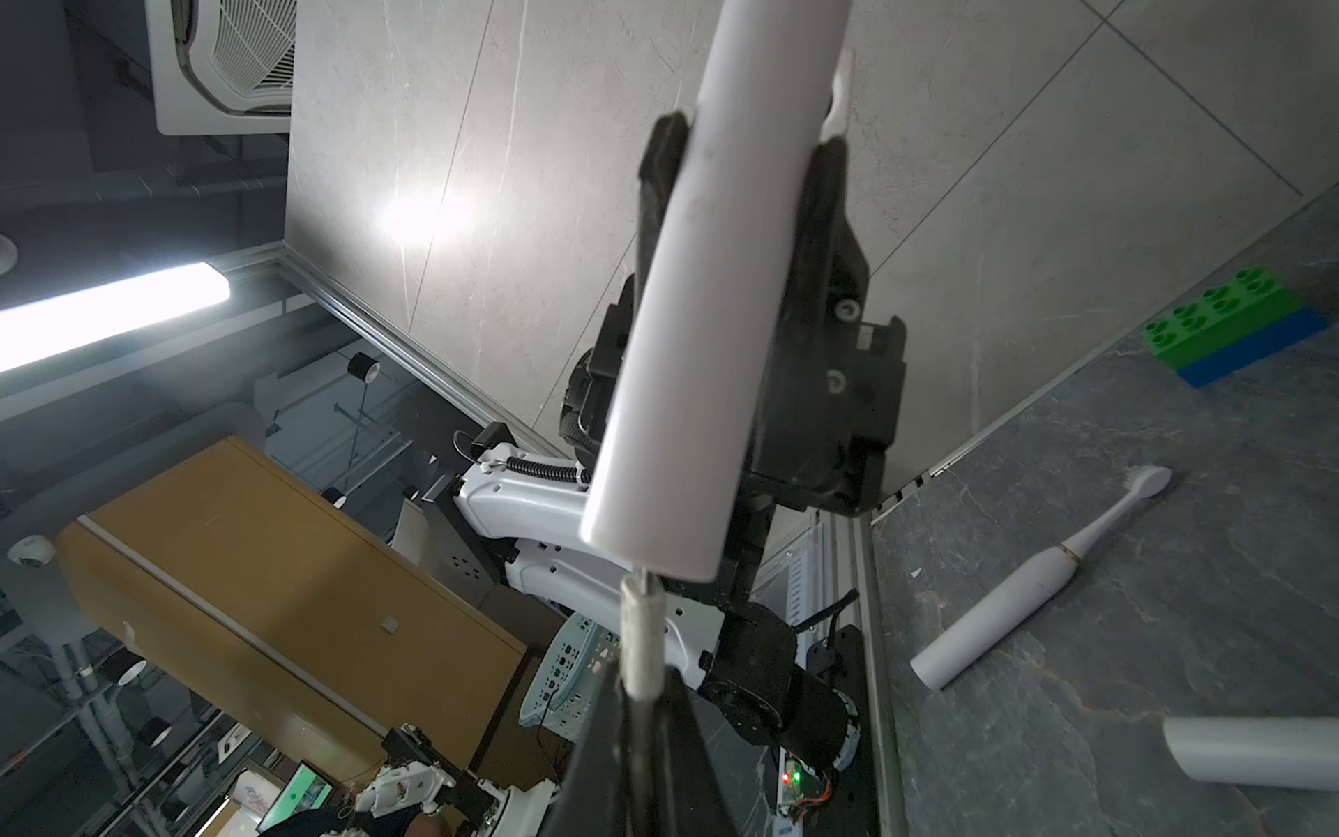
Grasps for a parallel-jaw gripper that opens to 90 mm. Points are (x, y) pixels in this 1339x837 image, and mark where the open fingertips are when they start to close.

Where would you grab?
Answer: [[1001, 571], [1082, 616]]

